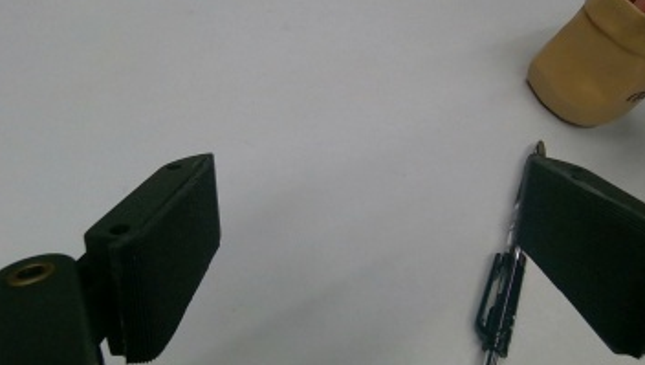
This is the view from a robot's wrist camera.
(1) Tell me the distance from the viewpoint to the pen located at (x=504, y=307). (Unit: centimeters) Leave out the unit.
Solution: 17.9
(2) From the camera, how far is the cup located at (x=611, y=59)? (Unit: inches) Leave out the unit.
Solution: 8.8
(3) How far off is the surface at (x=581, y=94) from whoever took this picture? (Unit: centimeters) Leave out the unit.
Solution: 24.3
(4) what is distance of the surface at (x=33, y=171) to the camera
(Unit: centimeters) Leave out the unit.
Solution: 18.7
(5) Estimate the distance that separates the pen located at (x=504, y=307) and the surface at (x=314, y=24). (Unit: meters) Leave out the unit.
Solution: 0.213
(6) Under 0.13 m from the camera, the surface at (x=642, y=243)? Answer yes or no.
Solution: Yes.
